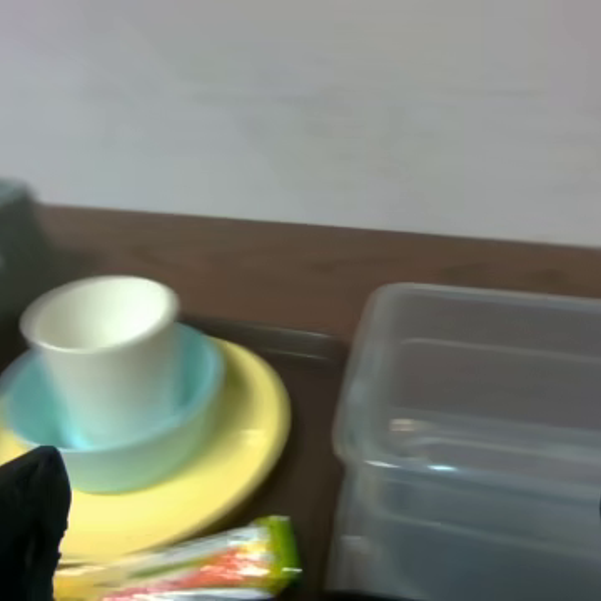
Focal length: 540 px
Operator: How much should the hand move in the plane normal to the approach direction to point right at the small yellow-green plastic snack wrapper (cm)?
Robot: left 4.1 centimetres, down 14.0 centimetres
Operator: In the direction the gripper is pointing, how far off is the small yellow-green plastic snack wrapper (cm)?
Robot: 10.0 centimetres
Operator: Is the bowl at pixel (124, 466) less than 9 centimetres from where the fingers end?
Robot: nope
